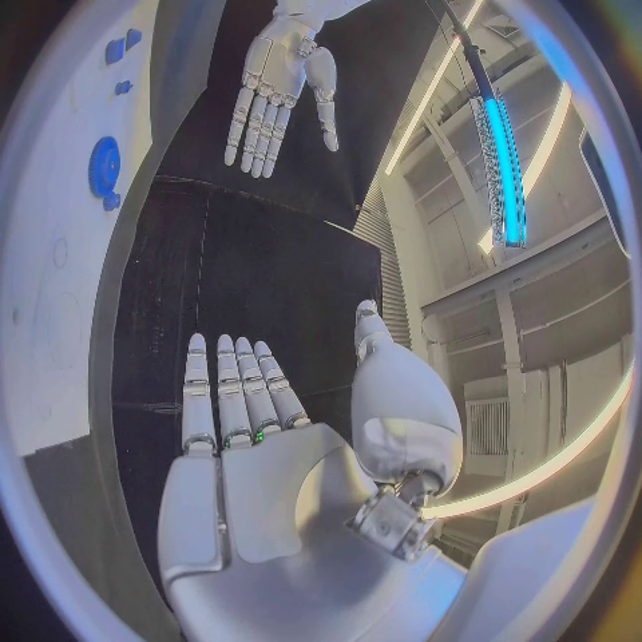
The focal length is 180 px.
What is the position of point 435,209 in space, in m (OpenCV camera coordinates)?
(1.687, -1.248, 2.036)

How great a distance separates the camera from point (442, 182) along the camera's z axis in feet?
5.836

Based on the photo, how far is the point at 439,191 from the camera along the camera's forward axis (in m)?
1.891

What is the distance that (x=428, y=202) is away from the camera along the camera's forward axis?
210.4cm

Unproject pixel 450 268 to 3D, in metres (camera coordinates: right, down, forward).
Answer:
(1.800, -0.556, 1.990)

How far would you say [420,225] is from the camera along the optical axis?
2165mm

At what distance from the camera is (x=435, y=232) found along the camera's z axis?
211.3 cm

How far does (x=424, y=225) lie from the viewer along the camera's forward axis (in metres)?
2.228

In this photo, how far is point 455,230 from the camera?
1829 mm

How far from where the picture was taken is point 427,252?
214.2 cm

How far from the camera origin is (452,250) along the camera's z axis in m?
1.919
